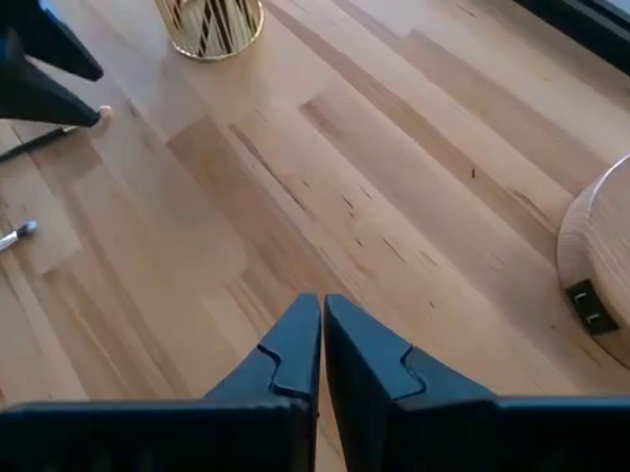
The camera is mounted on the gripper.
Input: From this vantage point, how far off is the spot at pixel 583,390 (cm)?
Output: around 23.6 cm
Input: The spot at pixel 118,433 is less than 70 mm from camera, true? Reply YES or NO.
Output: YES
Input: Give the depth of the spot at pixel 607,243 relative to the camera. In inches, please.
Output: around 9.1 in
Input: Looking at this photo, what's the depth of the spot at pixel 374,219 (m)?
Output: around 0.278 m
